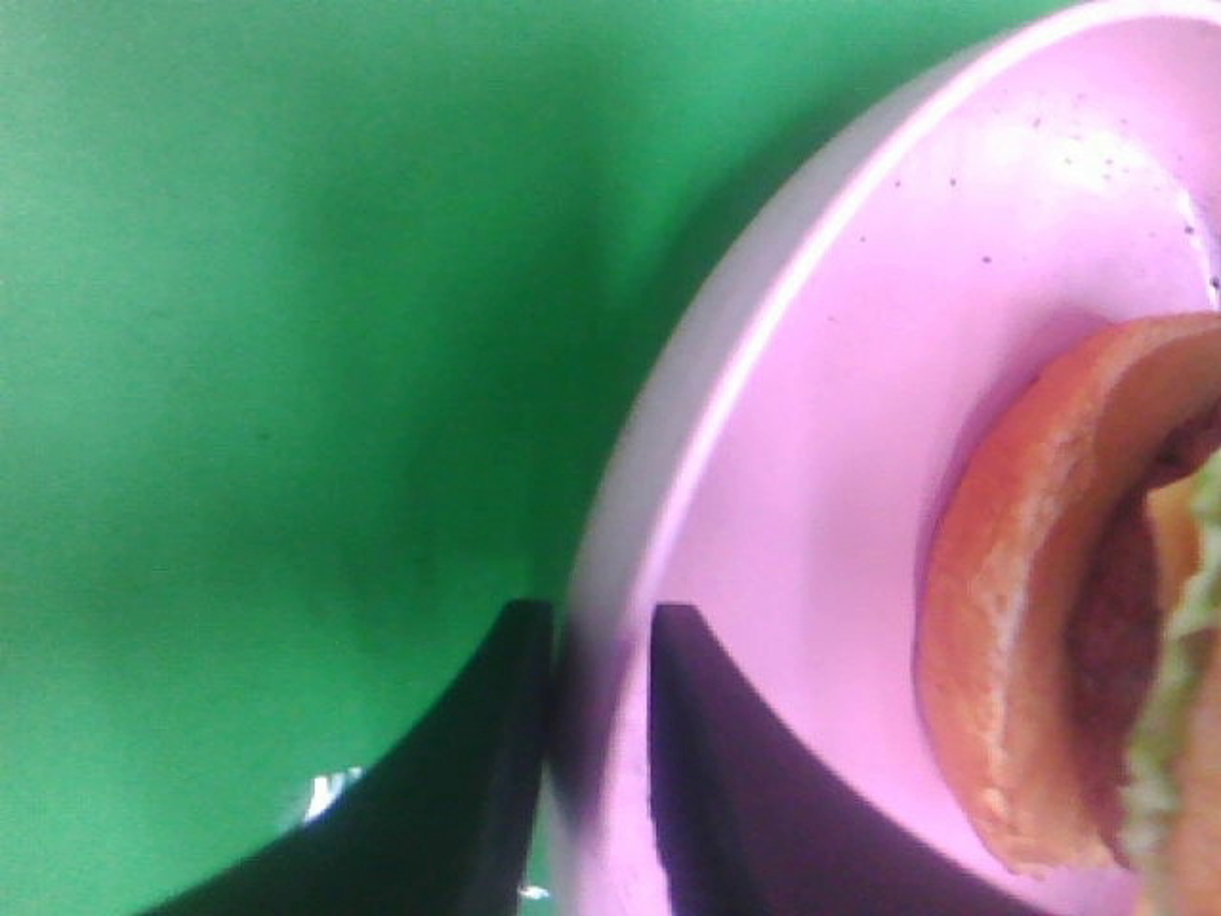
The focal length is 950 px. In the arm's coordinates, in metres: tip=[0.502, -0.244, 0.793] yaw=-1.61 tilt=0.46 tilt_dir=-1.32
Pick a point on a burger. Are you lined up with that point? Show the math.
Burger: at (1069, 630)
Where the gripper would land: (520, 581)
Gap right in the picture: about 0.070 m
Gap up in the picture: about -0.004 m
Picture right, in the arm's axes = (cos(yaw), sin(yaw)) = (cos(-1.61), sin(-1.61)) = (-0.039, -0.999)
Picture up, in the arm's axes = (-sin(yaw), cos(yaw)) = (0.999, -0.039)
Move = gap right * picture right + gap up * picture up = 0.070 * (-0.039, -0.999) + (-0.004) * (0.999, -0.039) = (-0.007, -0.070) m
New position = tip + move = (0.502, -0.244) + (-0.007, -0.070) = (0.495, -0.314) m
Distance to move = sqrt((-0.007)^2 + (-0.070)^2) = 0.070 m
Lined up (within 0.02 m)? 0.070 >= 0.02, so no
